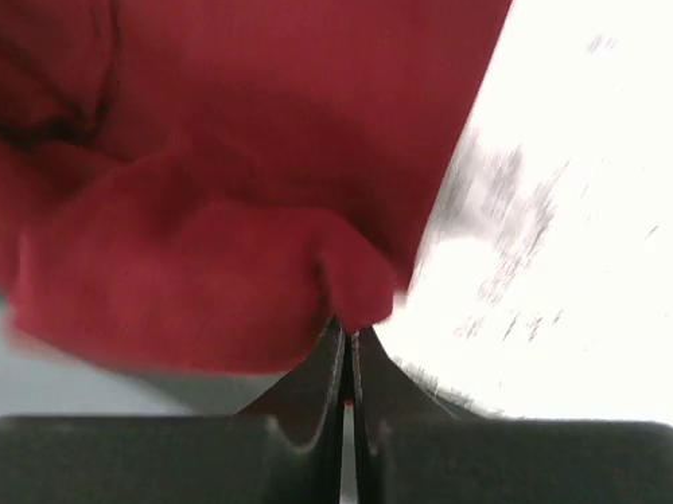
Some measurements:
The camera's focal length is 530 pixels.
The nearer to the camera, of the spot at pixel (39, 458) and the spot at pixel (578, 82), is the spot at pixel (39, 458).
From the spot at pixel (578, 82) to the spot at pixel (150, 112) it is 147 mm.
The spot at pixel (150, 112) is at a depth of 199 mm.
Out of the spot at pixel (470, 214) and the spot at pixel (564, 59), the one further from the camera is the spot at pixel (470, 214).
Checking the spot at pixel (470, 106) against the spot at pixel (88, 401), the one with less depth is the spot at pixel (470, 106).
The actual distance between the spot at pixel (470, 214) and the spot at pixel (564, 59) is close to 58 mm.
